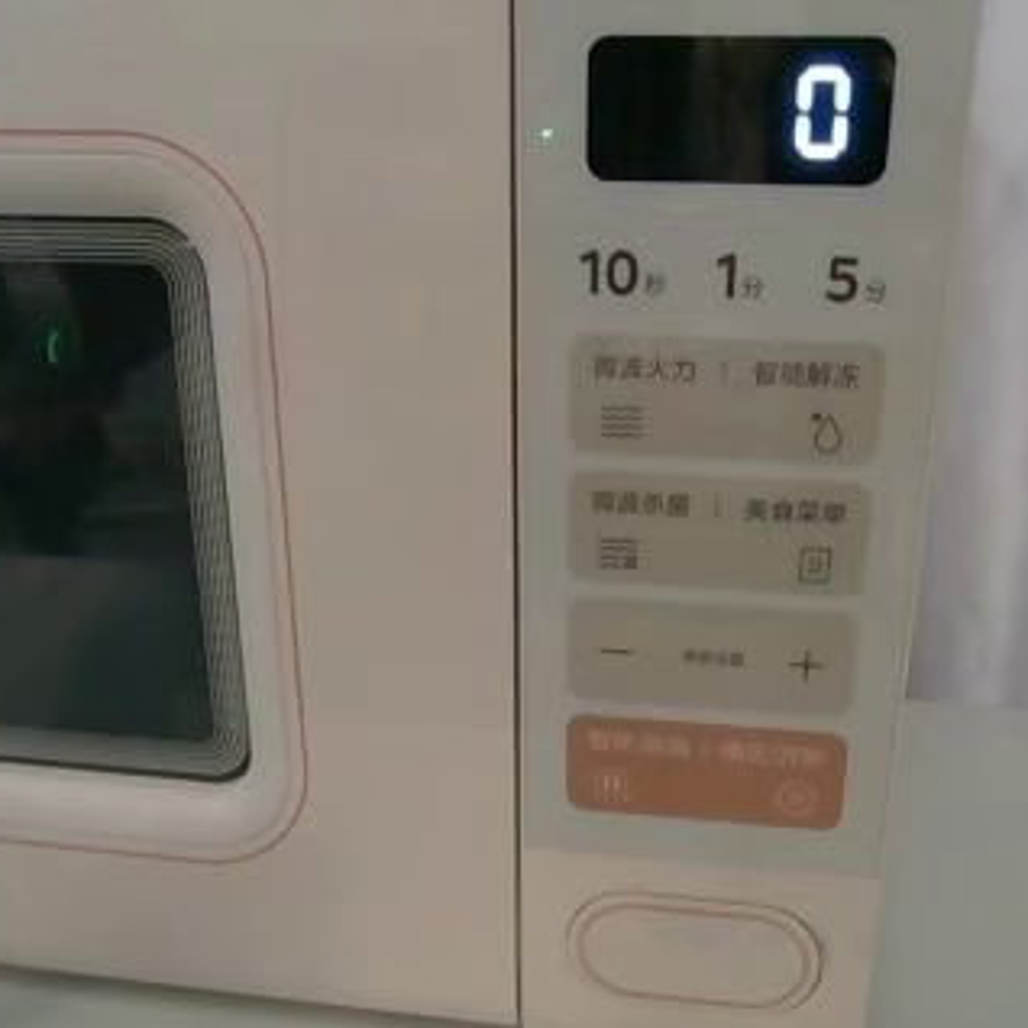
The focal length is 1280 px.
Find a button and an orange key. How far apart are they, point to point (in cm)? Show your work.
Button: pixel (699, 952), depth ≈ 28.9 cm
Orange key: pixel (712, 771), depth ≈ 27.1 cm
Gap in the image plane ≈ 4.3 cm
Depth gap = 28.9 - 27.1 = 1.8 cm
Total distance = √(gap in the image plane² + depth gap²) = √(4.3² + 1.8²) = 4.7 cm
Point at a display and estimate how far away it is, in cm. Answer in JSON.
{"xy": [745, 114], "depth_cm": 22.0}
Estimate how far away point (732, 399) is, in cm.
24.0
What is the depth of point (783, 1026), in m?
0.295
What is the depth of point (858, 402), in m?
0.237
